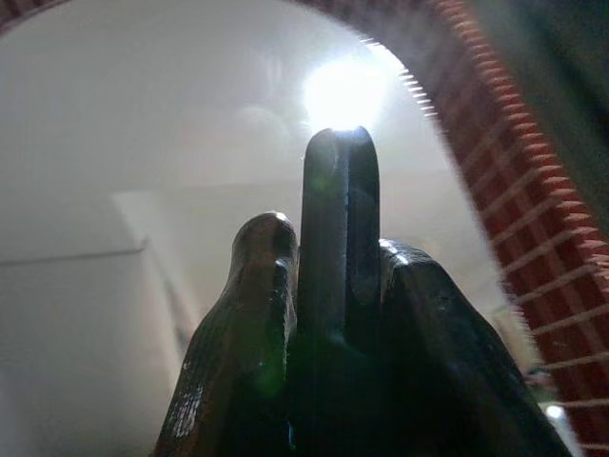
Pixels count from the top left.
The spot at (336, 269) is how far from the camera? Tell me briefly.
Estimated at 7.9 cm.
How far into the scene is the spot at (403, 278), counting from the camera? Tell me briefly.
7.1 cm.
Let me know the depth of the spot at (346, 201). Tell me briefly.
About 8.7 cm from the camera.
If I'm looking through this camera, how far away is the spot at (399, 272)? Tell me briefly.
Depth: 7.3 cm.
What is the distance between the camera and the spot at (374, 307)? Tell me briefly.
Maybe 7.7 cm.
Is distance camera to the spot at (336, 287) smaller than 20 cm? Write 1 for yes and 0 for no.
1
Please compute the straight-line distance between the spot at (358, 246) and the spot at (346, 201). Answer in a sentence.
It's about 1.1 cm.
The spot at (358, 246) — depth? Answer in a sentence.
The depth is 8.2 cm.
